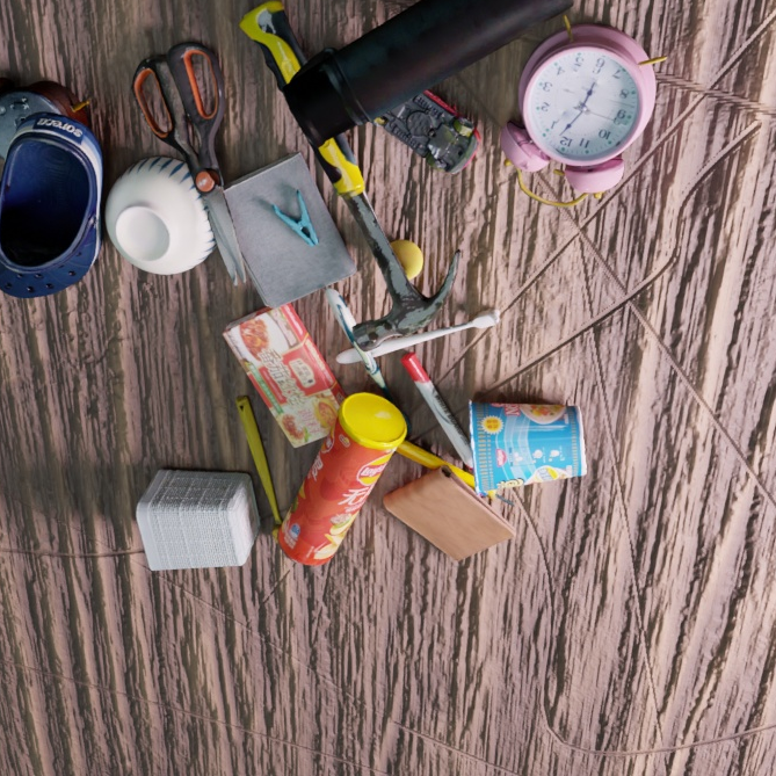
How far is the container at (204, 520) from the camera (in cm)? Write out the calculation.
Edge pixels: (136, 520), (258, 520)
True size parallel to the image plane: about 13.8 cm
Apparent size = 258 - 136 = 122 px
Focal length: about 1060 px
Distance from the camera = focal length * true size / apparent size = 1060 * 13.8 / 122 = 119.9 cm
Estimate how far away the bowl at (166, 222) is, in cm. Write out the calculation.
Edge pixels: (159, 156), (159, 275)
True size parallel to the image plane: about 11.6 cm
Apparent size = 275 - 156 = 119 px
Distance from the camera = focal length * true size / apparent size = 1060 * 11.6 / 119 = 103.3 cm
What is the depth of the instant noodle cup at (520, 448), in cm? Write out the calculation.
Edge pixels: (472, 446), (584, 446)
True size parallel to the image plane: about 11.3 cm
Apparent size = 584 - 472 = 112 px
Distance from the camera = focal length * true size / apparent size = 1060 * 11.3 / 112 = 106.9 cm
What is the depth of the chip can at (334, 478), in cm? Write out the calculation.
Edge pixels: (386, 398), (303, 564)
True size parallel to the image plane: about 19.6 cm
Apparent size = sqrt((386 - 303)^2 + (564 - 398)^2) = 186 px
Distance from the camera = focal length * true size / apparent size = 1060 * 19.6 / 186 = 111.7 cm
